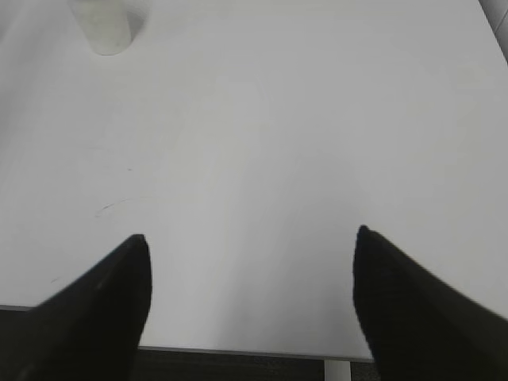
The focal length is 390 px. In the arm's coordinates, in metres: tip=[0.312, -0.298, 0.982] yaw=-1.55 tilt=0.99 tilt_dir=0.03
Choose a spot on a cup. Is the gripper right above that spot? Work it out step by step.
Cup: at (104, 27)
Where the gripper would land: (250, 357)
Offset right in the picture ≈ -0.165 m
Offset up in the picture ≈ 0.350 m
Picture right, in the arm's axes = (cos(yaw), sin(yaw)) = (cos(-1.55), sin(-1.55)) = (0.021, -1.000)
Picture up, in the arm's axes = (-sin(yaw), cos(yaw)) = (1.000, 0.021)
Move = offset right * picture right + offset up * picture up = -0.165 * (0.021, -1.000) + 0.350 * (1.000, 0.021) = (0.347, 0.172) m
New position = tip + move = (0.312, -0.298) + (0.347, 0.172) = (0.659, -0.126) m
Length of the move = sqrt(0.347^2 + 0.172^2) = 0.387 m
Lined up (within 0.02 m)? 0.387 >= 0.02, so no
